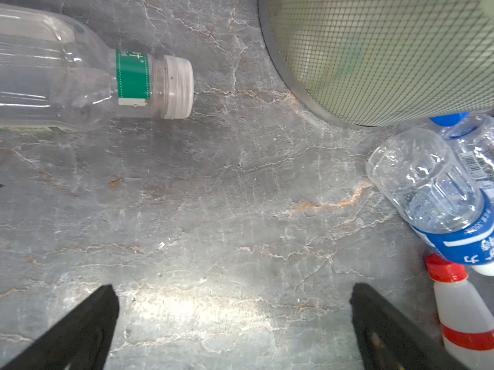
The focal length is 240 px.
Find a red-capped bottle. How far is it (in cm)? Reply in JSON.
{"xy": [474, 338], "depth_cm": 22.8}
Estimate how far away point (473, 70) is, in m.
0.117
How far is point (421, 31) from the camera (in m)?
0.119
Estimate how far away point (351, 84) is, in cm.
17.4
